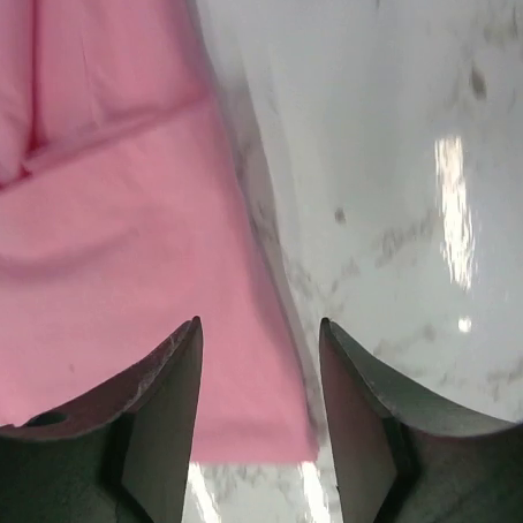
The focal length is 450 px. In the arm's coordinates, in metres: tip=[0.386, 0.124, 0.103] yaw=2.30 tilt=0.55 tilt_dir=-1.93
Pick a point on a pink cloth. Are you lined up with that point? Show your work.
Pink cloth: pixel (61, 106)
Where the gripper would land: (309, 244)
Error right in the image ≈ -0.129 m
Error up in the image ≈ 0.067 m
Image right, in the arm's axes = (cos(yaw), sin(yaw)) = (cos(2.30), sin(2.30)) = (-0.666, 0.746)
Image up, in the arm's axes = (-sin(yaw), cos(yaw)) = (-0.746, -0.666)
Move = error right · image right + error up · image up = -0.129 · (-0.666, 0.746) + 0.067 · (-0.746, -0.666) = (0.036, -0.141) m
New position = tip + move = (0.386, 0.124) + (0.036, -0.141) = (0.422, -0.017) m
Distance to move = √(0.036² + (-0.141)²) = 0.146 m
Lined up (within 0.02 m)? 0.146 ≥ 0.02, so no
